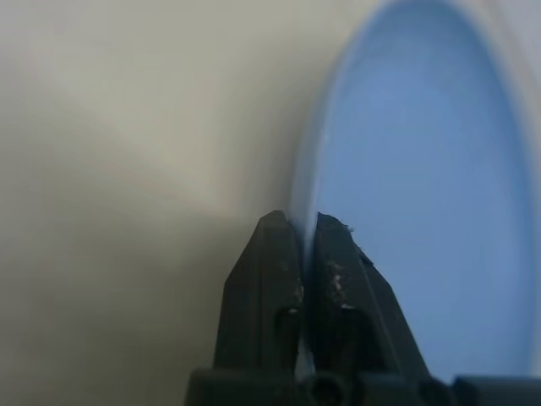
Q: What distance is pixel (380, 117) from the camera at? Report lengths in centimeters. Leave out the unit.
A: 13.5
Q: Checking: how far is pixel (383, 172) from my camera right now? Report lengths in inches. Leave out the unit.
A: 5.4
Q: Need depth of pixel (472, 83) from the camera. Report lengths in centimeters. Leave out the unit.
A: 16.5
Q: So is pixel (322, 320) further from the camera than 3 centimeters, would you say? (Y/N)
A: Y
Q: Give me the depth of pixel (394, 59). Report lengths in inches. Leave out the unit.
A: 5.2
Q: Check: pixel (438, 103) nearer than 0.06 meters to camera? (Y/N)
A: N
